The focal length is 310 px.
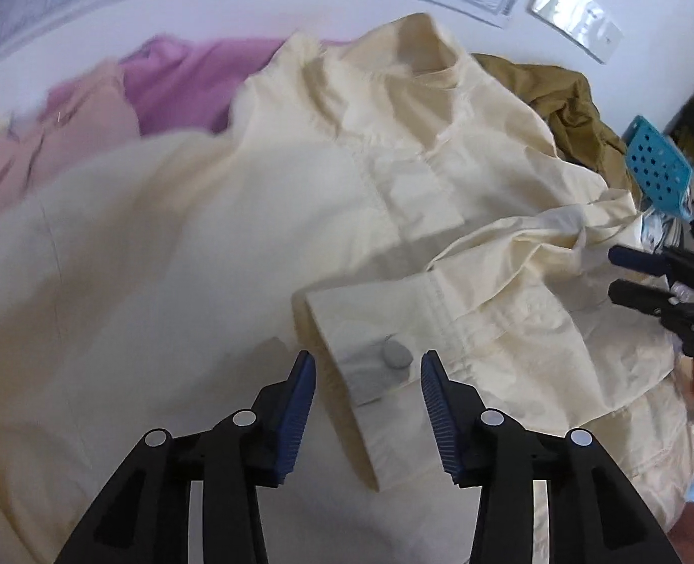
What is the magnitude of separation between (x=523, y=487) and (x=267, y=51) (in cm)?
31.5

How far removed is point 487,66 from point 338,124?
0.20 m

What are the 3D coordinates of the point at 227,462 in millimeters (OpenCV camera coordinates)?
(-29, 42, 60)

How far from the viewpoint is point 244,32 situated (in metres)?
0.19

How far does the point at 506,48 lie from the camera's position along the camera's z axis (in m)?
0.26

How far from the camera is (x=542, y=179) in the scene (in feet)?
0.67

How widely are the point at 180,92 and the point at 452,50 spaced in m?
0.23

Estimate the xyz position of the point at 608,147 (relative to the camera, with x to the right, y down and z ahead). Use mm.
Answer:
(314, -167, 248)

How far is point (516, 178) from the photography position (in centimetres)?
20.8

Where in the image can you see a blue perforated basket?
(659, 165)

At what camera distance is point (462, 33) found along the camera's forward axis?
0.768 ft

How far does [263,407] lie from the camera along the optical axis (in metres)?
0.08

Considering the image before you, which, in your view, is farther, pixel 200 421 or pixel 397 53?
pixel 397 53

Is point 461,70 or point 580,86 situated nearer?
point 461,70

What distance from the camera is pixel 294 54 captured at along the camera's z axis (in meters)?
0.20

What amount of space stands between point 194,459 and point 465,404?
0.08m

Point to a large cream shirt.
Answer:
(176, 240)

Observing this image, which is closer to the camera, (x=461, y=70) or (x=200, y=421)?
(x=200, y=421)

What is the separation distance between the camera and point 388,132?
0.21 meters
